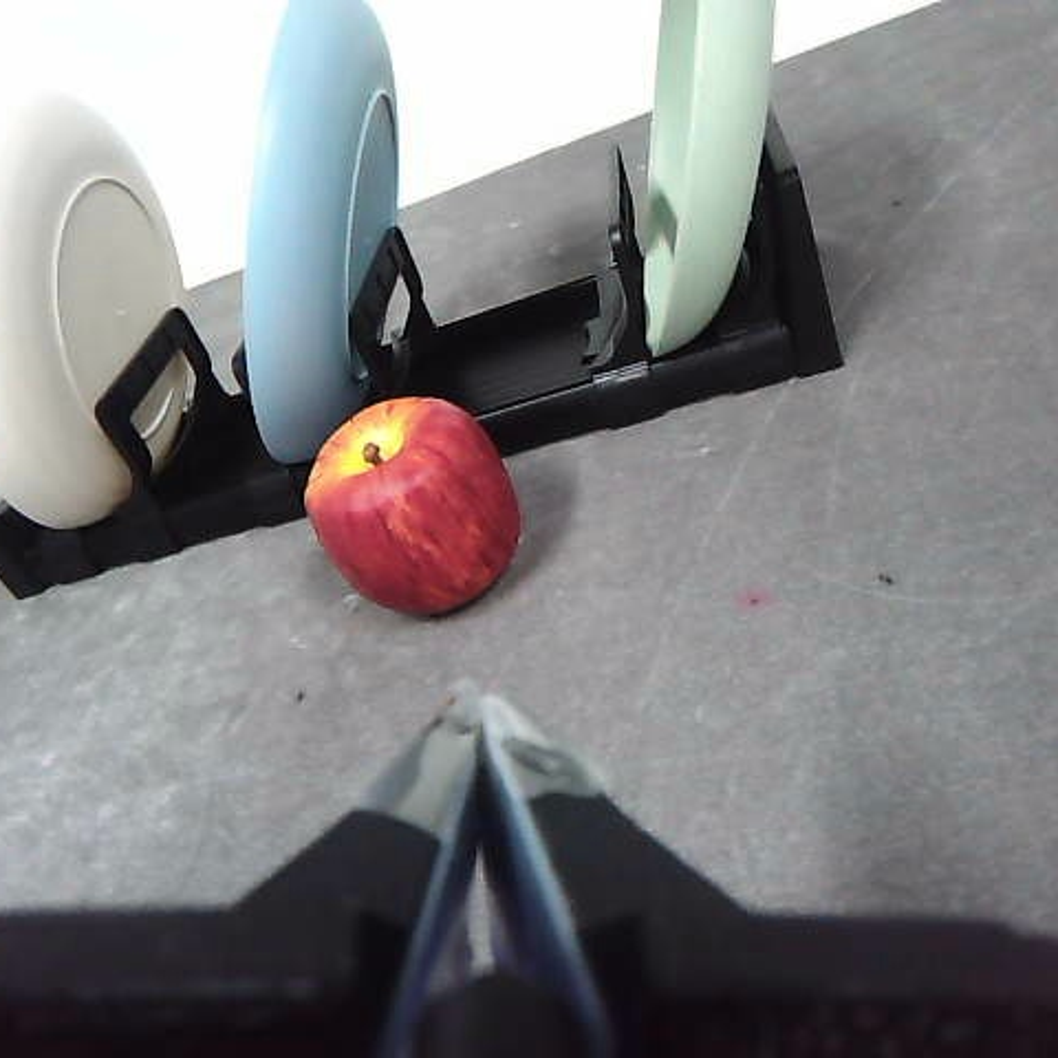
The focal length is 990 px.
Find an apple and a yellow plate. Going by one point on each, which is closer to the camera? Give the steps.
Apple: at (413, 505), depth ~ 31.4 cm
Yellow plate: at (60, 307), depth ~ 39.9 cm
Compare the depths: 31.4 < 39.9
Closer: apple
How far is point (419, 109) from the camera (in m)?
0.706
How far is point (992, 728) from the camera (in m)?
0.236
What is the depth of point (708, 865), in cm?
23.7
